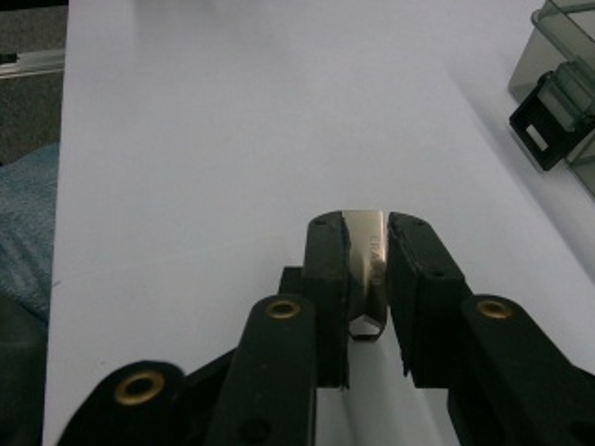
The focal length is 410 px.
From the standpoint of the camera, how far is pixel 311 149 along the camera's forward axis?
157 mm

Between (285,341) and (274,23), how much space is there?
18.5cm

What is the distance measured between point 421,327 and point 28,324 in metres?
0.200

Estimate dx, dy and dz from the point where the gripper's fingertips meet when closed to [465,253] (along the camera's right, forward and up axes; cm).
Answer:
(3.8, 1.9, -0.4)

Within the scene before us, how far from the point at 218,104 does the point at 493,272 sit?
4.94 inches

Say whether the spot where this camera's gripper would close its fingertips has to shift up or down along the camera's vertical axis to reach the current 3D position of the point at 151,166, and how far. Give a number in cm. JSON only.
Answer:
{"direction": "up", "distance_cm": 2.7}

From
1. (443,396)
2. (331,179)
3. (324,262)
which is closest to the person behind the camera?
(324,262)

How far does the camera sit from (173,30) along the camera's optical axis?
0.202 meters

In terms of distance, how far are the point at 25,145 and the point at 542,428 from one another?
4.016 ft

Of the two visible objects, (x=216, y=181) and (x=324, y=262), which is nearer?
(x=324, y=262)

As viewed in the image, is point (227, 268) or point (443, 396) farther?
point (227, 268)

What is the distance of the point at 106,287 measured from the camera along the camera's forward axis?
0.129 metres

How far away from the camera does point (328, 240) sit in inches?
3.49

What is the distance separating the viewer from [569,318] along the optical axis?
4.62 inches

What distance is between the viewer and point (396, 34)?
0.198 m

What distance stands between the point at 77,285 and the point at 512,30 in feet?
0.739

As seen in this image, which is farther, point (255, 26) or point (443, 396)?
point (255, 26)

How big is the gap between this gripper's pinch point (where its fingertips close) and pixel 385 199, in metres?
0.038

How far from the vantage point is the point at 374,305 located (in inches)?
3.50

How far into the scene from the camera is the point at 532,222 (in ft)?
0.448

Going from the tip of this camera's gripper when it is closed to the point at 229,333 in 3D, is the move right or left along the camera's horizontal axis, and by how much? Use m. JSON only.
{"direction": "left", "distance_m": 0.038}

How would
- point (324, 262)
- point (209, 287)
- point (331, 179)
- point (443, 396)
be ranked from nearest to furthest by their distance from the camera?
point (324, 262) < point (443, 396) < point (209, 287) < point (331, 179)

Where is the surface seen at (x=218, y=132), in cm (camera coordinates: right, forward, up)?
(-3.1, 16.4, 3.6)

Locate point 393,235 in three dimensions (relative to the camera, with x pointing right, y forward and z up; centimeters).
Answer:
(2.2, 9.0, -0.3)

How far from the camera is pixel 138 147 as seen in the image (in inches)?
6.30

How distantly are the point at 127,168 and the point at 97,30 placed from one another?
0.304ft

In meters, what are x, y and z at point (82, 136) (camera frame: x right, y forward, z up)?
(-0.083, 0.164, 0.034)
